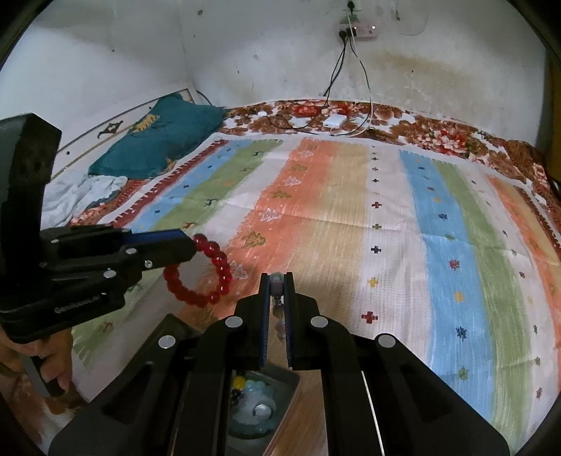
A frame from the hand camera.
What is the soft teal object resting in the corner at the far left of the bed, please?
It is a pillow.

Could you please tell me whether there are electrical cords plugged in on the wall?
Yes, there are.

which one is more distant the spot at pixel (230, 114) or the spot at pixel (180, 313)
the spot at pixel (230, 114)

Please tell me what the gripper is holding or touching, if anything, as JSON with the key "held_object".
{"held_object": "red bead strand"}

How far is the striped cloth at pixel (351, 217) from me, looking through this camera? Measure in centimeters.
36.6 centimeters

Estimate the true distance between the striped cloth at pixel (351, 217) and the spot at pixel (117, 197). Measure in centimeters.
65.7 centimeters

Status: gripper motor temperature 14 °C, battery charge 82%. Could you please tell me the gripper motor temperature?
14 °C

From this vantage point, how far off is the teal pillow at pixel (157, 136)? Measure in centimeters.
66.9 centimeters

